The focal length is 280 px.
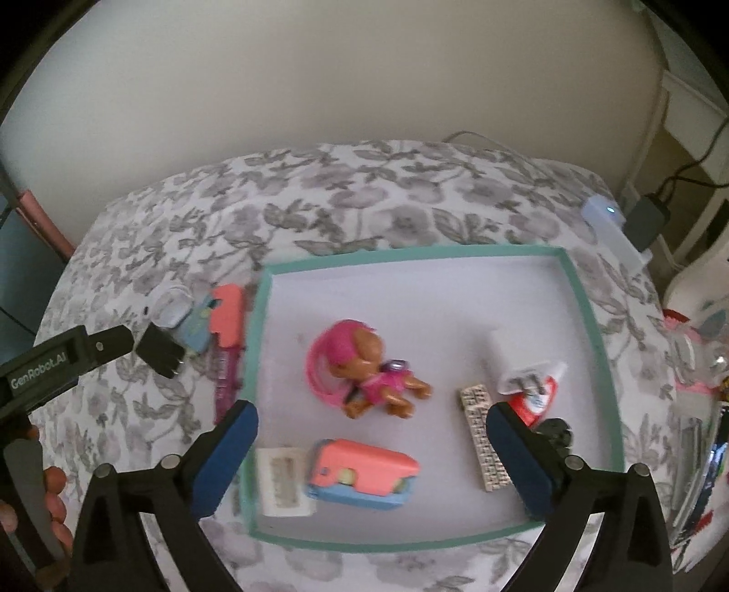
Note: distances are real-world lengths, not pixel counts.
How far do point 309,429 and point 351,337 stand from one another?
0.087 m

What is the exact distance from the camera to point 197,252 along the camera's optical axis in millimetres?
313

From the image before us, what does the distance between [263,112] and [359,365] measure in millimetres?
485

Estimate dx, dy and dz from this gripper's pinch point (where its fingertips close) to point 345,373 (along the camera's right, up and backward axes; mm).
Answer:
(-16, 3, -47)

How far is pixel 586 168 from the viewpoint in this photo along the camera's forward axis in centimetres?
34.6

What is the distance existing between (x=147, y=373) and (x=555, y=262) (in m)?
0.458

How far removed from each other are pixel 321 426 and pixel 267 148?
50.2 centimetres

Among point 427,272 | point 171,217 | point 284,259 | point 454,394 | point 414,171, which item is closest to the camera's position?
point 454,394

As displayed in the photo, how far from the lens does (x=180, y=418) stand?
0.217 meters

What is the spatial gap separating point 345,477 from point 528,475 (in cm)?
10.9

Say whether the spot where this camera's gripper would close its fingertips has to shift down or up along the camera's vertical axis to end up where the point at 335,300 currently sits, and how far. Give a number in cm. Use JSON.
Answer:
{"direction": "up", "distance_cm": 5.5}

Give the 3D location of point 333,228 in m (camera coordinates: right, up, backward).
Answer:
(-0.040, 0.103, -0.298)

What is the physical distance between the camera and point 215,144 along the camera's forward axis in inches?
16.76

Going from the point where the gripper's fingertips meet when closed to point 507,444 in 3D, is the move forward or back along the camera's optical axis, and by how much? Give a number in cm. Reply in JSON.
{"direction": "back", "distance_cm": 4.3}

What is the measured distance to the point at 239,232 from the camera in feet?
1.044

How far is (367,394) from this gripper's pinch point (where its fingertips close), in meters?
0.050

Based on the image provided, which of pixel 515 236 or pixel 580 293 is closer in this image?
pixel 580 293

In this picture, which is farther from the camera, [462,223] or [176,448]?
[462,223]

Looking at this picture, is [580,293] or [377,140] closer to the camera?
[580,293]

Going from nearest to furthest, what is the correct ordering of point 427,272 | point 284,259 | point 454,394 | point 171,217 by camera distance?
1. point 454,394
2. point 427,272
3. point 284,259
4. point 171,217

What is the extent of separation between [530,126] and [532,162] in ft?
0.265

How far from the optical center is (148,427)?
0.214 meters

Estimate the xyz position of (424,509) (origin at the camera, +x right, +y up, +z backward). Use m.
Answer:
(0.039, -0.136, -0.166)

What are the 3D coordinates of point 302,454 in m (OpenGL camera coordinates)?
(-0.046, -0.092, -0.174)

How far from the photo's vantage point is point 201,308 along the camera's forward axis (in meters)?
0.254

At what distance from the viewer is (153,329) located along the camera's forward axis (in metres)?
0.234

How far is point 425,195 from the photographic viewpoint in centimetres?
30.7
